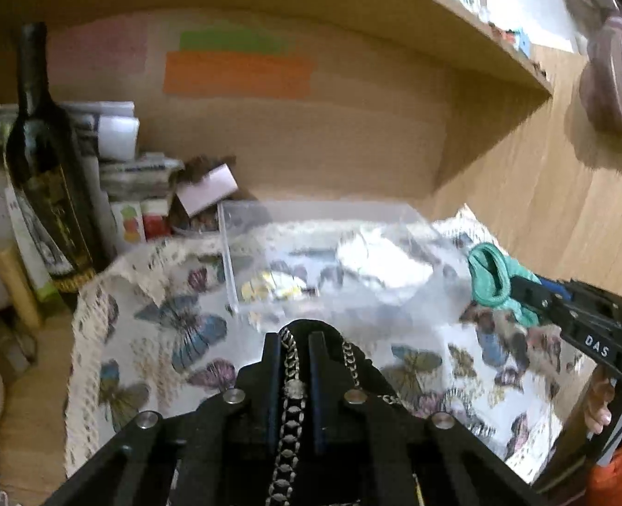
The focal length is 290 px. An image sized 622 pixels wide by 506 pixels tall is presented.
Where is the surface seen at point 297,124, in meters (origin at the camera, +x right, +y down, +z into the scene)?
(-0.018, -0.194, 0.399)

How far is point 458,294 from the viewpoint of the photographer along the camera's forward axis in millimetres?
269

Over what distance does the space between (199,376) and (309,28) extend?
446mm

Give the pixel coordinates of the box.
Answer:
[231,229]

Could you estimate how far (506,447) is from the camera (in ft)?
0.530

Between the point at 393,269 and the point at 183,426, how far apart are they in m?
0.271

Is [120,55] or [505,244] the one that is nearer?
[120,55]

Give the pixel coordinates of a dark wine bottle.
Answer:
(45, 169)

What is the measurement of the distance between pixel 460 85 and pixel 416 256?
1.281ft

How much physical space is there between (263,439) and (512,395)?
0.284 m

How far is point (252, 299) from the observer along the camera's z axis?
0.264 m

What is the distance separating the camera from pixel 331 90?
38.7cm

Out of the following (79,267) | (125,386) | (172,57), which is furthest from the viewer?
(172,57)

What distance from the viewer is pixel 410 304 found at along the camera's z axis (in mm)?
251

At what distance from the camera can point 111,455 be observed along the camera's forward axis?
44mm

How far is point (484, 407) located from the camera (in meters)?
0.208

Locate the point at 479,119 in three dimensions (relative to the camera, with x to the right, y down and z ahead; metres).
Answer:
(0.323, -0.258, 0.434)

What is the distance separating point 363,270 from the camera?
31.2cm

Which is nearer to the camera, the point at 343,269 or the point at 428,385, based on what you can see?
the point at 428,385
